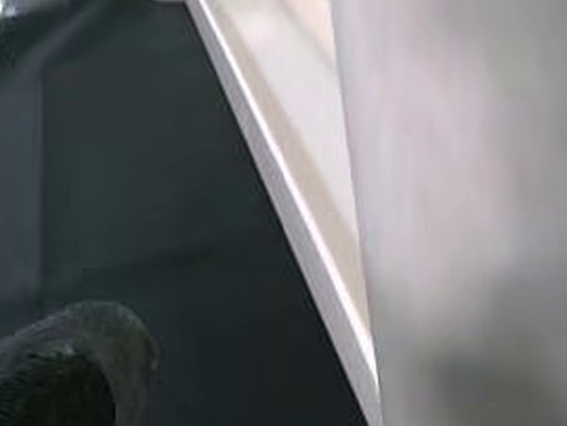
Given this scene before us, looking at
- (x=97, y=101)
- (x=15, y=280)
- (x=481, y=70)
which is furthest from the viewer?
(x=97, y=101)

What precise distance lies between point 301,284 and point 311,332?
0.075 ft

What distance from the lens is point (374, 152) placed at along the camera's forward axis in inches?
3.15

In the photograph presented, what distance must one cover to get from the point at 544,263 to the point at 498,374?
1.3 cm

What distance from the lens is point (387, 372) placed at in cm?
9.2

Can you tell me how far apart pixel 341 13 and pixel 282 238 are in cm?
20.5

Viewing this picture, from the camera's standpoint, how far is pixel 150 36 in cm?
45.9

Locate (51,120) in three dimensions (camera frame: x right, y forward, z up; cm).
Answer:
(-10.1, 39.1, 4.0)

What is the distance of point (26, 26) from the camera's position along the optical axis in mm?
505

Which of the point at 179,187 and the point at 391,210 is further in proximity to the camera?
the point at 179,187

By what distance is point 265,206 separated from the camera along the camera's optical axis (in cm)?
29.8

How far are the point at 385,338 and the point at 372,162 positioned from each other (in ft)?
0.068

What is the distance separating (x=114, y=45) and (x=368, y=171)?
392 millimetres

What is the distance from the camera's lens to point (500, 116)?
71 millimetres

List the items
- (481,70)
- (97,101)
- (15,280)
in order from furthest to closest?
1. (97,101)
2. (15,280)
3. (481,70)

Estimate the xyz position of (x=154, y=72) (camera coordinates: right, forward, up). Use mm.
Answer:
(-60, 416, 66)

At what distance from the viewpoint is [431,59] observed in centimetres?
7.2

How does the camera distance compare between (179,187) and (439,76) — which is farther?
(179,187)

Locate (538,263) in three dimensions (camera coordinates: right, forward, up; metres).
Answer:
(0.022, 0.074, -0.004)

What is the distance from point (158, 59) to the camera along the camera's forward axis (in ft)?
1.403

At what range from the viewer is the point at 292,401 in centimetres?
21.5

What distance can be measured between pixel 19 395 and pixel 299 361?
15.5cm

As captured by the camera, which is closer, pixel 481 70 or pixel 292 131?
pixel 481 70
